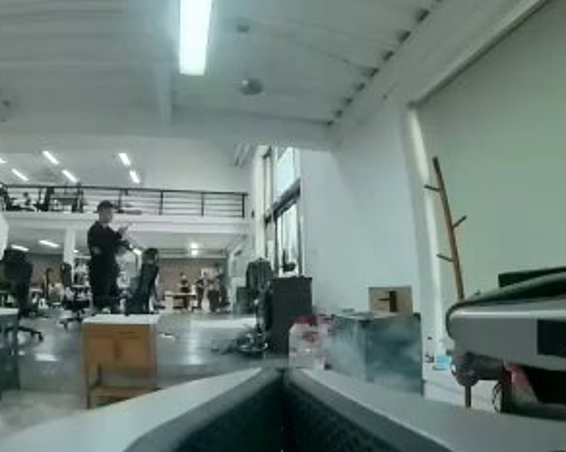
Along the camera's viewing axis, the spot at (x=20, y=354) is 7.5 feet out.
The camera depth at the spot at (x=367, y=270) is 9.4 feet.
Of the two, the spot at (x=293, y=68) and the spot at (x=427, y=379), the farther is the spot at (x=293, y=68).
The camera is separated from the spot at (x=427, y=319) by 6.8 feet.
The camera sees the spot at (x=392, y=12) at a depth of 6.0 feet.
Going straight from the spot at (x=367, y=270) to the spot at (x=427, y=379) covers 3.9 feet.
The distance between the lens and the spot at (x=419, y=241) is 7.2 feet.
The distance separating the spot at (x=392, y=12) and the spot at (x=293, y=68) is roughly 3.2 feet.
